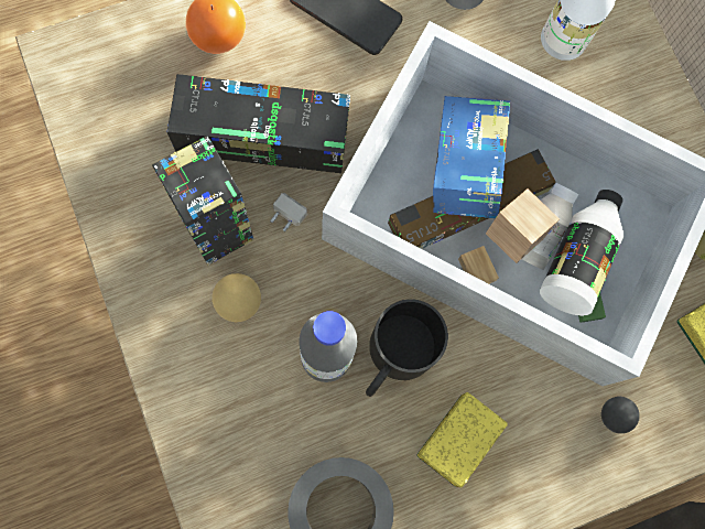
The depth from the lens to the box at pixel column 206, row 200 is 86.9 centimetres.
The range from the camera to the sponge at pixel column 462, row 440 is 98.0 centimetres.
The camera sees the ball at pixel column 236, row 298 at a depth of 98.3 centimetres.
